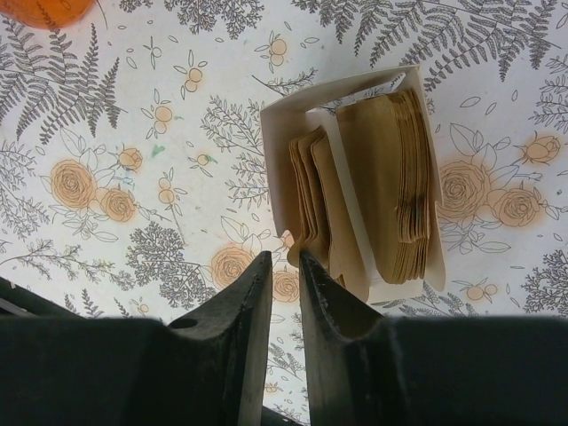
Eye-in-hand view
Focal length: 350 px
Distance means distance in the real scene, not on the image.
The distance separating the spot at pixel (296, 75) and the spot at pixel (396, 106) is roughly 13 cm.
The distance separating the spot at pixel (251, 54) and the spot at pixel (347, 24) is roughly 7 cm.
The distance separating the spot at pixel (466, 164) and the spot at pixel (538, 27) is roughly 9 cm.
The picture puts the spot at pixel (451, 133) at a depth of 23 cm.
